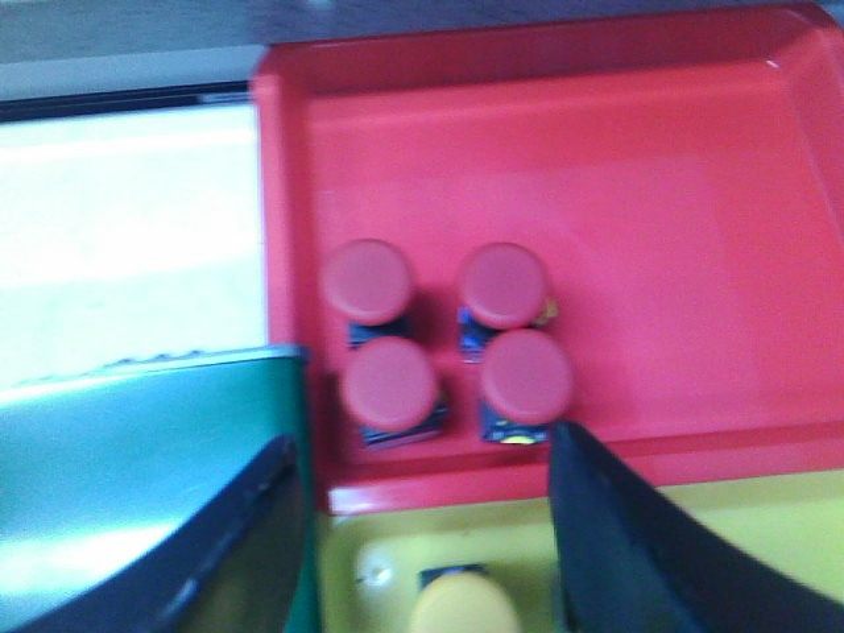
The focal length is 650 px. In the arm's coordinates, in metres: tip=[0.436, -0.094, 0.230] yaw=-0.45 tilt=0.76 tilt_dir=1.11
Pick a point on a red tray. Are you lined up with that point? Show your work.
Red tray: pixel (658, 183)
Spot straight below the gripper: (428, 541)
Offset right in the image ≈ 0.133 m
Offset up in the image ≈ 0.187 m
Image right, in the arm's axes = (cos(yaw), sin(yaw)) = (cos(-0.45), sin(-0.45)) = (0.900, -0.435)
Image up, in the arm's axes = (-sin(yaw), cos(yaw)) = (0.435, 0.900)
Move = offset right × image right + offset up × image up = 0.133 × (0.900, -0.435) + 0.187 × (0.435, 0.900) = (0.201, 0.110) m
New position = tip + move = (0.436, -0.094) + (0.201, 0.110) = (0.637, 0.016) m
Distance to move = √(0.201² + 0.110²) = 0.229 m
Lined up (within 0.02 m)? 0.229 ≥ 0.02, so no
